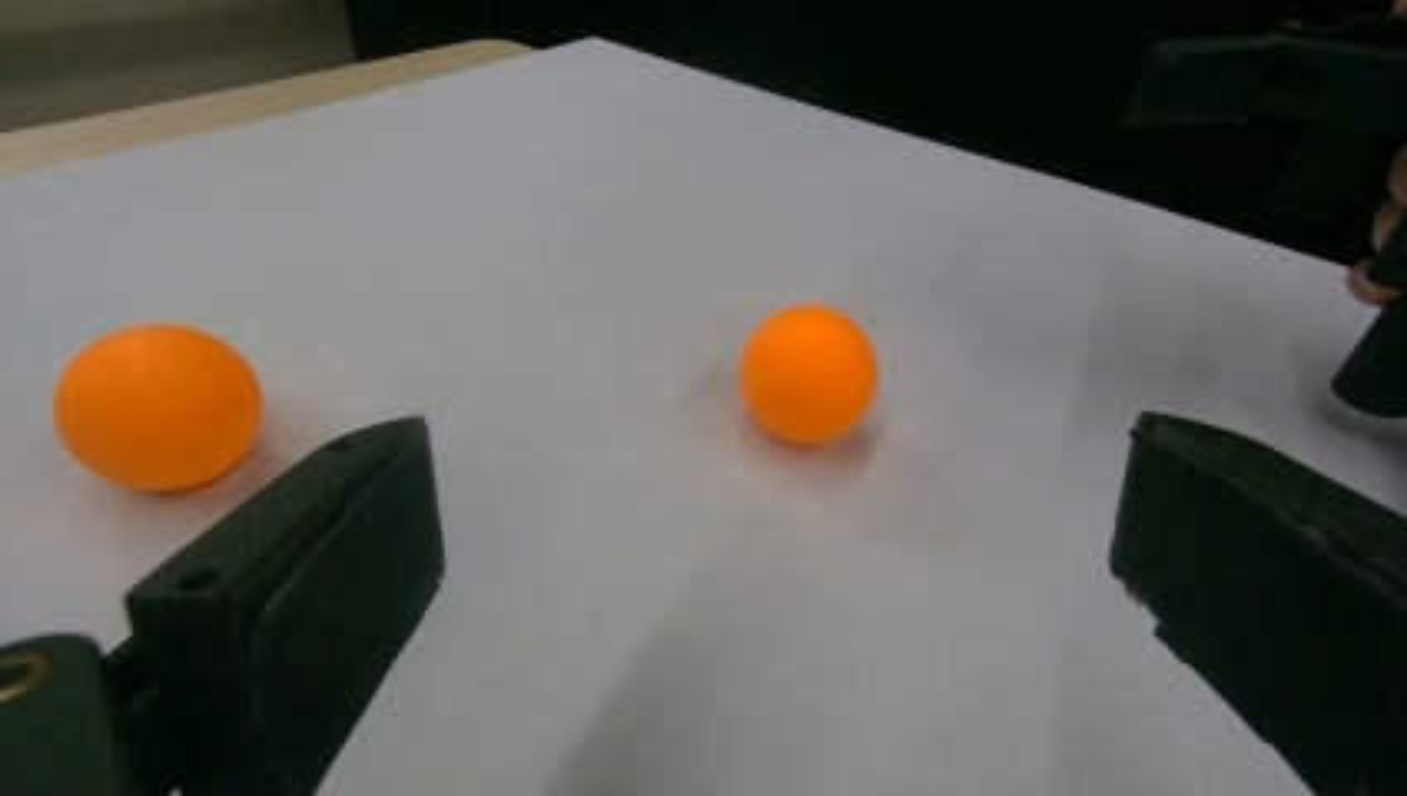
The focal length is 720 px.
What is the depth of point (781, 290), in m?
0.287
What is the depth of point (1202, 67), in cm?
21.6
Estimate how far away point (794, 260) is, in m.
0.307
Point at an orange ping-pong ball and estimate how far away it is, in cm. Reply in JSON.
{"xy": [157, 396], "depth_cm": 16.0}
